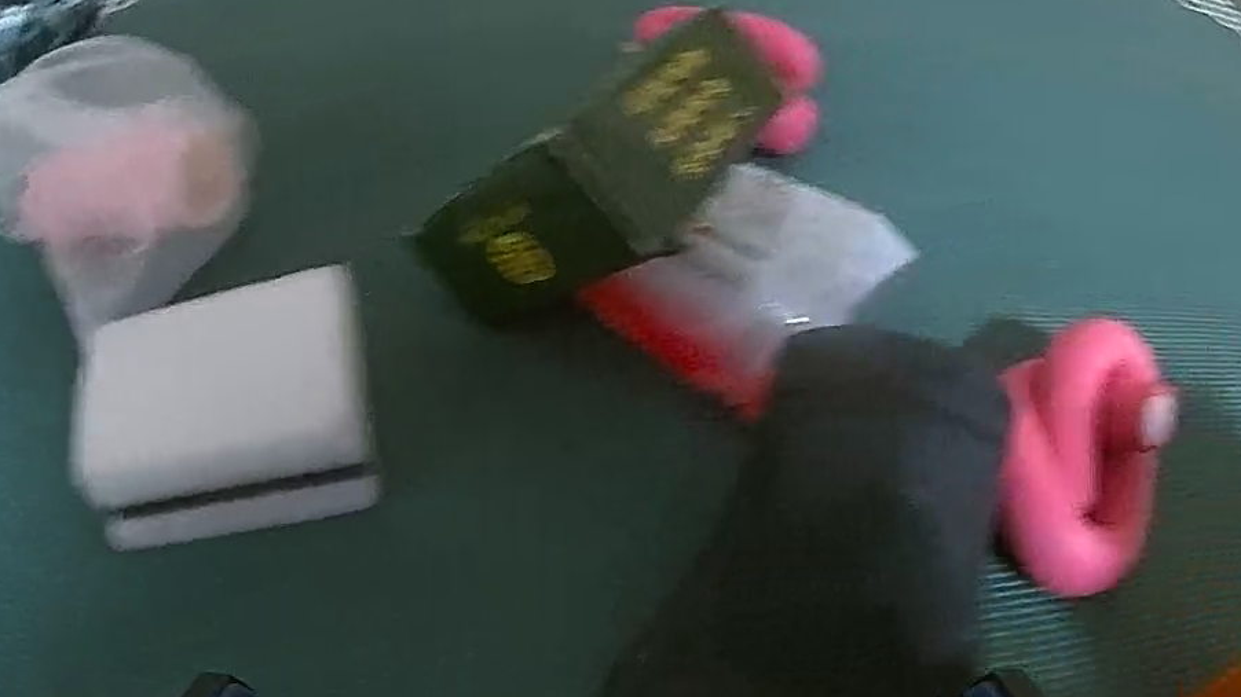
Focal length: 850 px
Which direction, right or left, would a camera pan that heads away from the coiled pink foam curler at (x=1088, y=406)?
left

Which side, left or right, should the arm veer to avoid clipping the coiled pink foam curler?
left

